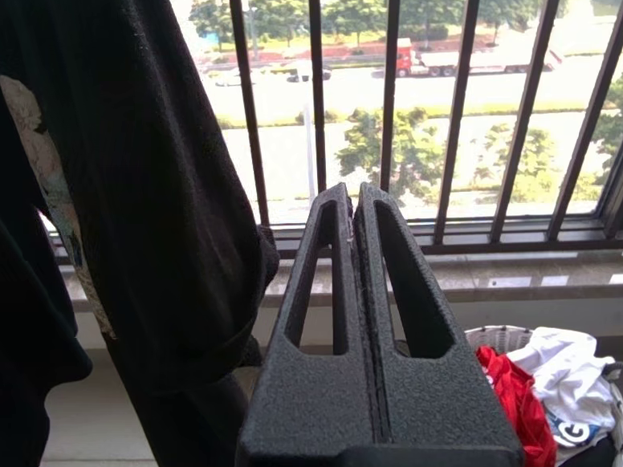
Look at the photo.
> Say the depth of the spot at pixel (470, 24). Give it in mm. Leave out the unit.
848
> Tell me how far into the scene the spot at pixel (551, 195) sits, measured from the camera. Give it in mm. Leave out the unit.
1138
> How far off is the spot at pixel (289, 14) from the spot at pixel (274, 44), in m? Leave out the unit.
0.06
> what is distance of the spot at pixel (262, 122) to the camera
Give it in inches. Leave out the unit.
39
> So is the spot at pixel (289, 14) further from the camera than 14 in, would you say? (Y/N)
Y.
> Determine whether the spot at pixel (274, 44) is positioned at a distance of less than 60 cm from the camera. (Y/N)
N.
